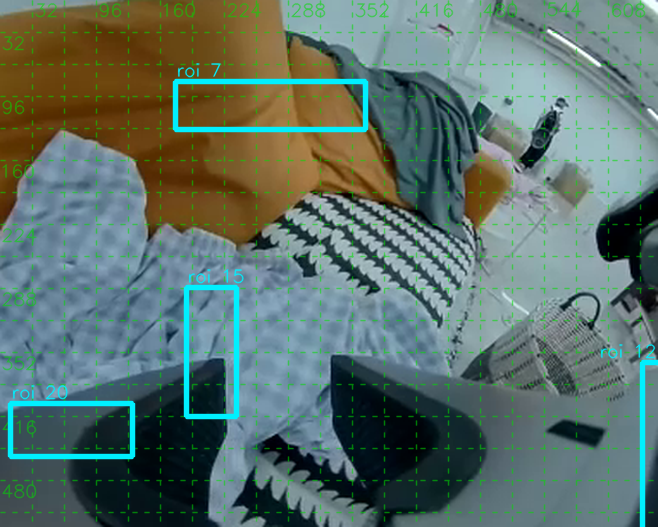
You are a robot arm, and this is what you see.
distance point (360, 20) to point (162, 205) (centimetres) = 98.1
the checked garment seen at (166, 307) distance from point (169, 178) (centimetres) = 12.8
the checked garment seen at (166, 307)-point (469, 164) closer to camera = checked garment seen at (166, 307)
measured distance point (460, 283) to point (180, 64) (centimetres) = 56.9
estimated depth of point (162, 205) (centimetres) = 21.5
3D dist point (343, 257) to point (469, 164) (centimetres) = 44.1
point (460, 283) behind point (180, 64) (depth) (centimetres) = 32.1
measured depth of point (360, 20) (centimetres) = 69.7
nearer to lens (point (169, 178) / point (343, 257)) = point (169, 178)
